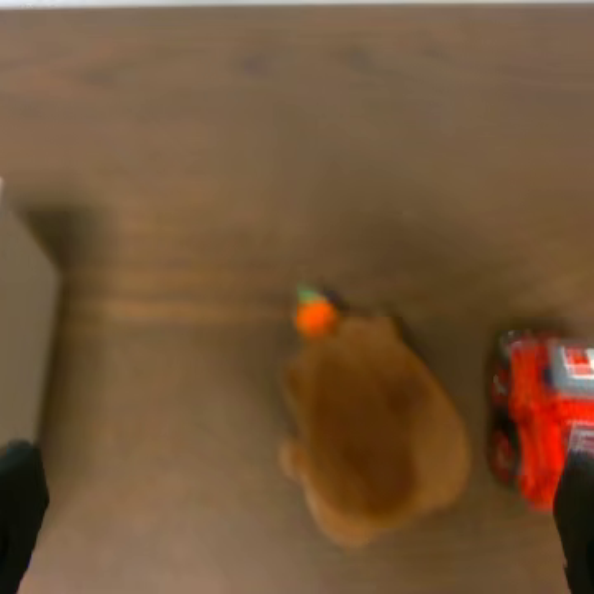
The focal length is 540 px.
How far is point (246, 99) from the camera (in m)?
0.445
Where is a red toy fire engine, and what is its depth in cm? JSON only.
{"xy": [563, 390], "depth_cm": 26.6}
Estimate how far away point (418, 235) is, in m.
0.387
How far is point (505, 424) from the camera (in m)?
0.308
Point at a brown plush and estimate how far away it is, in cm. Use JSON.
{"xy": [375, 456], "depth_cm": 26.7}
